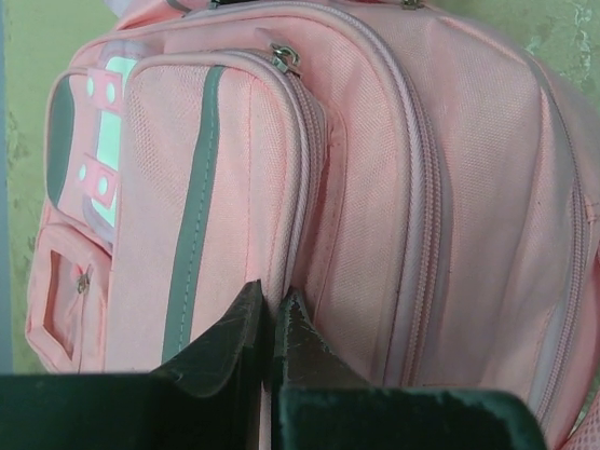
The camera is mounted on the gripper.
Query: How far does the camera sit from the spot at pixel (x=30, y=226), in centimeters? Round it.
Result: It's about 54cm away.
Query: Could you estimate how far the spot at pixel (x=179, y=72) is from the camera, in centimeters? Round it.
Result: Close to 17cm.
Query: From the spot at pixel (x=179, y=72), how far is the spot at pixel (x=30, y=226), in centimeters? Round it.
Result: Roughly 48cm.
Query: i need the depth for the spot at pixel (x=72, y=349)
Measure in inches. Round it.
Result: About 13in.
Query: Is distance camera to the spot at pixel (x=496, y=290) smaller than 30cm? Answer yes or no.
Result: Yes
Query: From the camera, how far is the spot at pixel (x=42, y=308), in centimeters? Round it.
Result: 35cm or so.
